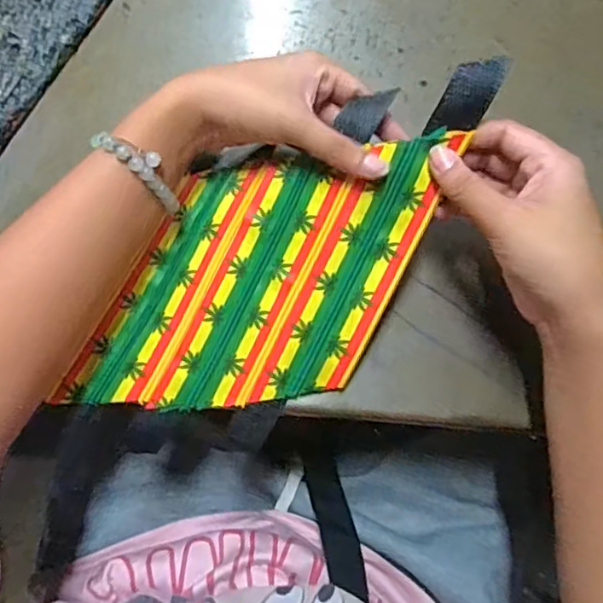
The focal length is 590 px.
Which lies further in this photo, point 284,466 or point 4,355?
point 284,466

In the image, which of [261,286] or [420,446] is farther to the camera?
[420,446]

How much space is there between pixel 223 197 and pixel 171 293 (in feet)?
0.229

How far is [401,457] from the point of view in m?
0.541

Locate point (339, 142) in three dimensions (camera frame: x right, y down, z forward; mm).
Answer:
(20, -90, 328)

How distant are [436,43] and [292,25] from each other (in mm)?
109

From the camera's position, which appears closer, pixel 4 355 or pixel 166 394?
pixel 4 355

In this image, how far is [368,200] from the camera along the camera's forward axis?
0.349 meters

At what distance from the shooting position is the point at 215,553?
17.66 inches

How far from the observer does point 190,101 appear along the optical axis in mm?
309

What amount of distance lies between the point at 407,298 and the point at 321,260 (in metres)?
0.071

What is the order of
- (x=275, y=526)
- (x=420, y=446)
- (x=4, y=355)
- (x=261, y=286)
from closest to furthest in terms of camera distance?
1. (x=4, y=355)
2. (x=261, y=286)
3. (x=275, y=526)
4. (x=420, y=446)

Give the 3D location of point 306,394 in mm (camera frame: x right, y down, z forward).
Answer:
(1, 56, 370)

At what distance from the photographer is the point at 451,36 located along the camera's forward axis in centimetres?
44.4

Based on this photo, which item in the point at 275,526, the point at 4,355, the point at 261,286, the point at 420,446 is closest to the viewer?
the point at 4,355

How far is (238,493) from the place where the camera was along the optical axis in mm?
507

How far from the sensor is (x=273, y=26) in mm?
435

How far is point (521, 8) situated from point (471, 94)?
192 millimetres

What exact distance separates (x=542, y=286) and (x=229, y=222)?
0.183m

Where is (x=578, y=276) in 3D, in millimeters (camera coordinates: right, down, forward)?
(132, -13, 290)

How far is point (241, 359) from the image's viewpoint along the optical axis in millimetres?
364

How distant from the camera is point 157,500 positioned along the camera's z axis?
48.9 centimetres

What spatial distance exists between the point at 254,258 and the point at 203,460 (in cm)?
22.3
